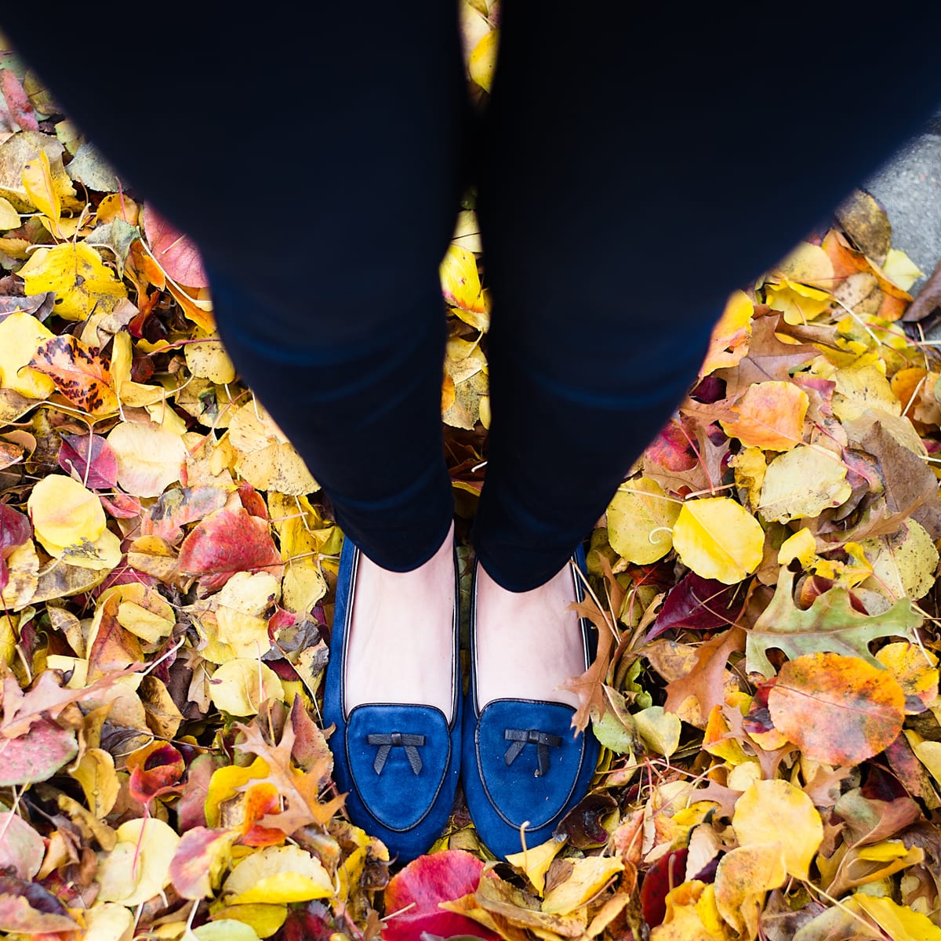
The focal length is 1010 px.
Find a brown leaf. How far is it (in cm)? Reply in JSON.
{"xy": [594, 671], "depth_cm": 66.0}
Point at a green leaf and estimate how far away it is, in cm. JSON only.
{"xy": [822, 626], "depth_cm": 64.1}
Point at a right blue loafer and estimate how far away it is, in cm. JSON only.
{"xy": [391, 744], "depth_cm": 66.7}
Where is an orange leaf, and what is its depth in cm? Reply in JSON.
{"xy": [837, 707], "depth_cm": 61.4}
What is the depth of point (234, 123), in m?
0.344
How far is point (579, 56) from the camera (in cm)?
35.2
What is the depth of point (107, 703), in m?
0.630
